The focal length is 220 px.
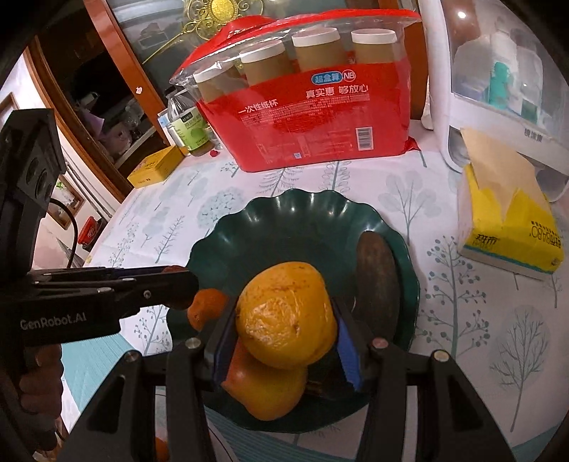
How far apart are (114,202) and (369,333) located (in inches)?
64.16

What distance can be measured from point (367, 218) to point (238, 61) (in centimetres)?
24.4

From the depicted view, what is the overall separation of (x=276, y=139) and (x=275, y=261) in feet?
0.56

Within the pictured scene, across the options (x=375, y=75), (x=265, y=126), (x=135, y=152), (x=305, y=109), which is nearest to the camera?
(x=375, y=75)

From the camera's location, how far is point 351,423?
0.12 metres

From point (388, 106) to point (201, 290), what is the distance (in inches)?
11.77

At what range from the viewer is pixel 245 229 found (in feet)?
0.85

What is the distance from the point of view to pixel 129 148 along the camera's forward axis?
3.532ft

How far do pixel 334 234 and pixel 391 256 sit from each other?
0.07 m

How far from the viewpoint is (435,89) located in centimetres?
17.7

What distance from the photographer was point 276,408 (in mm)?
105

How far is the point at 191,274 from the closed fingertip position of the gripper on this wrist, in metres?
0.07

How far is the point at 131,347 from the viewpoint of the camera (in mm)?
224

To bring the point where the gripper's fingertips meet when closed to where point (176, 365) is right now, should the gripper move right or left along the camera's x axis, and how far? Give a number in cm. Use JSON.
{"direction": "left", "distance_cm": 4.0}

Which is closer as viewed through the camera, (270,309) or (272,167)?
(270,309)

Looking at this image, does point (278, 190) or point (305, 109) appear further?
point (278, 190)

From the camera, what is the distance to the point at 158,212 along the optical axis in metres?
0.40

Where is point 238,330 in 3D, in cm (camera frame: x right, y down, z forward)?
(-2.4, 4.3, 10.1)

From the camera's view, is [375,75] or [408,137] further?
[408,137]

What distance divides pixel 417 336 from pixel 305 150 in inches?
10.68

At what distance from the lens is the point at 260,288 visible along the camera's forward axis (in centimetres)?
10.3

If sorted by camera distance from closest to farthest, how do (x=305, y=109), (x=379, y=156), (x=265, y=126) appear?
(x=305, y=109) < (x=265, y=126) < (x=379, y=156)

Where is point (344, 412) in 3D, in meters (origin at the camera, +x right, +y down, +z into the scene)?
(0.041, 0.115, 0.112)

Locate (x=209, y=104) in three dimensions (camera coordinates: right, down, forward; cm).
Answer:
(-9.9, -18.4, 22.9)

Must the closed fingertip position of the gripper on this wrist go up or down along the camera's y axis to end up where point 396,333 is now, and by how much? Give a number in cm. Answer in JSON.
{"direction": "down", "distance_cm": 2.8}

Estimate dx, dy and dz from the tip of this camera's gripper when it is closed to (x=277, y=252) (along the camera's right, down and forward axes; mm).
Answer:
(-10, -28, 105)

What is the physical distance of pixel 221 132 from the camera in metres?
0.28
